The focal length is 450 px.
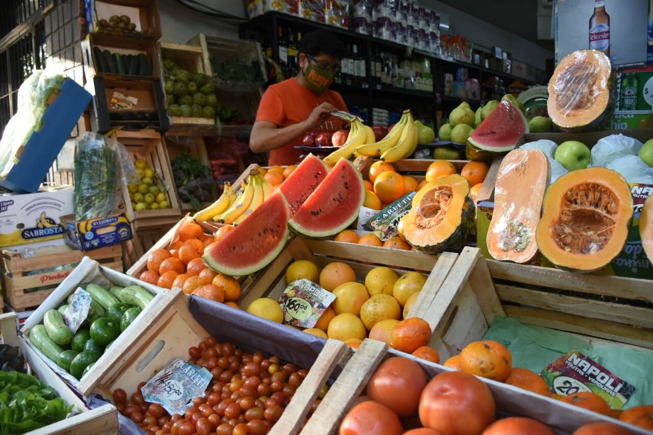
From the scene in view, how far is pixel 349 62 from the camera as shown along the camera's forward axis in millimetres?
5098

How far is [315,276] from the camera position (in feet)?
5.63

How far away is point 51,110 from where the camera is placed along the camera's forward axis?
337 cm

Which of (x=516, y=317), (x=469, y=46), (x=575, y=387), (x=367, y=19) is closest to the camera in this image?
(x=575, y=387)

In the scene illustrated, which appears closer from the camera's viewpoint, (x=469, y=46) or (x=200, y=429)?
(x=200, y=429)

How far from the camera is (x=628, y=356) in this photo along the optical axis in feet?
3.64

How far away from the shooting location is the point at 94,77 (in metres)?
3.58

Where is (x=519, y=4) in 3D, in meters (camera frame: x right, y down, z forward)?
(3.20, -3.55, 7.42)

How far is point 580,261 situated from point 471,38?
27.5 ft

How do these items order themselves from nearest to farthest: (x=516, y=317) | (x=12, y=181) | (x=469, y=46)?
(x=516, y=317), (x=12, y=181), (x=469, y=46)

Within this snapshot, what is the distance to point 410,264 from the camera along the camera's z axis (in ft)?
4.88

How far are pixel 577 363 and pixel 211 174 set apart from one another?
367 cm

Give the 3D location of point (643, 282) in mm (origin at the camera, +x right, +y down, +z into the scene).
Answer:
(750, 153, 1055)

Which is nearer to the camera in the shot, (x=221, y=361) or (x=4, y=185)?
(x=221, y=361)

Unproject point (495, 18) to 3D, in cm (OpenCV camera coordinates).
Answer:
(322, -381, 851)

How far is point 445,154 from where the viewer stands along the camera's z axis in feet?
6.91

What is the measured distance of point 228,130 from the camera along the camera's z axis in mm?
4312

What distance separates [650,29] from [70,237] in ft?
12.2

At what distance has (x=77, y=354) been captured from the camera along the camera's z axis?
1557 mm

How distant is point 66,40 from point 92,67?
1138 millimetres

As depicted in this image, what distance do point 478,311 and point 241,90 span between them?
3628 mm

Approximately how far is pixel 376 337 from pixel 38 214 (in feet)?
9.73

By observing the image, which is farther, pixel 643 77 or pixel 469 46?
pixel 469 46
